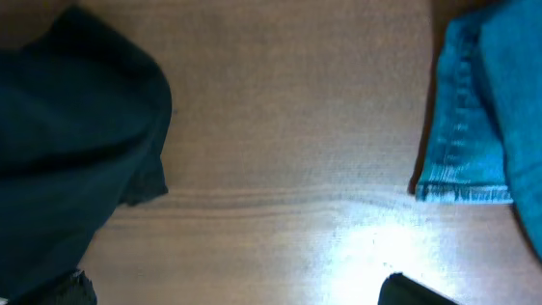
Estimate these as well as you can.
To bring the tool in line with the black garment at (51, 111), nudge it left.
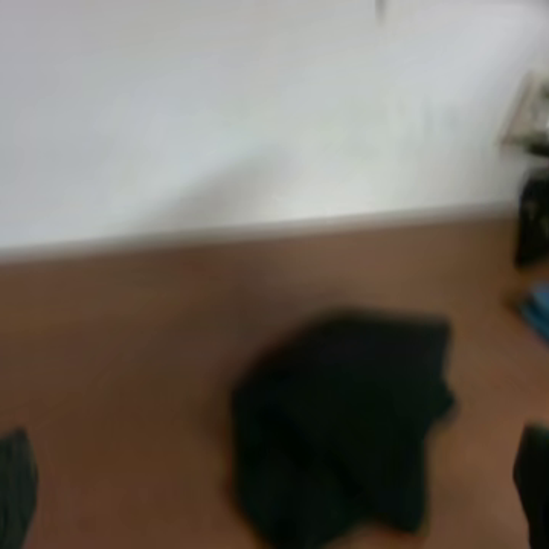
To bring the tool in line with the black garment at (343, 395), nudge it right.
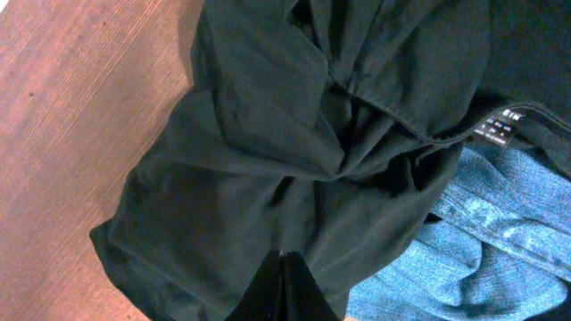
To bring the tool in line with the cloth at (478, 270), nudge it right.
